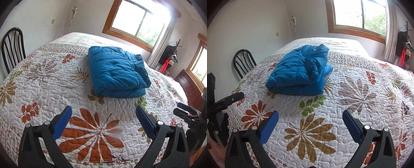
Depth-wise, the bed at pixel (x=49, y=82) or point (x=91, y=32): which comes first?
=> the bed at pixel (x=49, y=82)
Depth-wise, point (x=121, y=147) or the blue quilted puffer jacket at pixel (x=116, y=72): which comes first?
=> point (x=121, y=147)
Depth-wise, point (x=154, y=141) or point (x=60, y=139): which comes first?
=> point (x=154, y=141)
Depth-wise, point (x=169, y=60) or point (x=44, y=127): which comes first?
=> point (x=44, y=127)
Point (x=142, y=68): less than 40 centimeters from camera?
=> yes
Estimate, in the real 3D scene, the distance from the bed at pixel (x=49, y=82) to point (x=44, y=127).
=> approximately 23.4 centimeters
How far apart, point to point, are point (x=121, y=147) and the blue quilted puffer jacket at pixel (x=116, y=72)?
=> approximately 22.8 centimeters
